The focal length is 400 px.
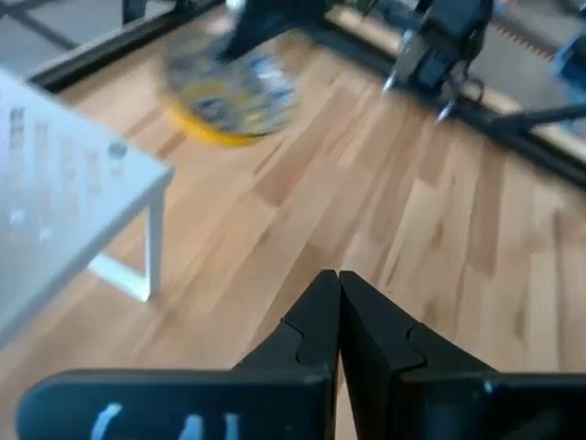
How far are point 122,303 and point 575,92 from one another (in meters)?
2.798

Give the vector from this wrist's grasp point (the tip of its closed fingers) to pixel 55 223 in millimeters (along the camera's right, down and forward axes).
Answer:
(-125, -19, 80)

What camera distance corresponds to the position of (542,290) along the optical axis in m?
0.486

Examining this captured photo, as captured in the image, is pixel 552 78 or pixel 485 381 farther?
pixel 552 78

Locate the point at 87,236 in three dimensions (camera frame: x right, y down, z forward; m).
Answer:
(-0.097, 0.008, 0.190)

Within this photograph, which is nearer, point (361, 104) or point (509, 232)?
point (509, 232)

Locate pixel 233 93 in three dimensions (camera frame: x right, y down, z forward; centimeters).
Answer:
(-5.4, -11.6, 36.5)

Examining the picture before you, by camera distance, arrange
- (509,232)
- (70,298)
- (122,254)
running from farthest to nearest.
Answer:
(509,232) → (122,254) → (70,298)

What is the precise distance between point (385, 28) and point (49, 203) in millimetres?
756

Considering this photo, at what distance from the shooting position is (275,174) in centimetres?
46.9

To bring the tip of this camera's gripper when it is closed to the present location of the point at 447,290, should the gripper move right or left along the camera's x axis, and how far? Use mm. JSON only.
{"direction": "right", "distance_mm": 161}

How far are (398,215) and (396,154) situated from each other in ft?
0.386

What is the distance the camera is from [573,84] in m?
2.274

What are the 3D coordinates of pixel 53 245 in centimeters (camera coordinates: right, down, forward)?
(-10.9, 1.1, 18.2)

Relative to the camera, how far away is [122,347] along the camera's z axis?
1.012 ft

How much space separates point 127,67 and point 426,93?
467 mm

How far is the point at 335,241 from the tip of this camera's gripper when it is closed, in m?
0.328

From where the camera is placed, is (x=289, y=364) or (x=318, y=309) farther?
(x=318, y=309)

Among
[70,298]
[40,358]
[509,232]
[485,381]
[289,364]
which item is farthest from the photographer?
[509,232]

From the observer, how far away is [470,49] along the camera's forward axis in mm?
599

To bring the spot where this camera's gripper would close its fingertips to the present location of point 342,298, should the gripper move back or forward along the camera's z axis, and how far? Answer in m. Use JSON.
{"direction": "back", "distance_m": 0.022}

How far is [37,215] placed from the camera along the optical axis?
0.616 feet

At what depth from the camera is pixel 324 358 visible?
0.060 meters

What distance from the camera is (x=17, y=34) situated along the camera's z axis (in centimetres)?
166.5

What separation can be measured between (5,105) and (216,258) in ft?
0.676

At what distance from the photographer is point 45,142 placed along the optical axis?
214 mm

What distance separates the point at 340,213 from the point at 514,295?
235 mm
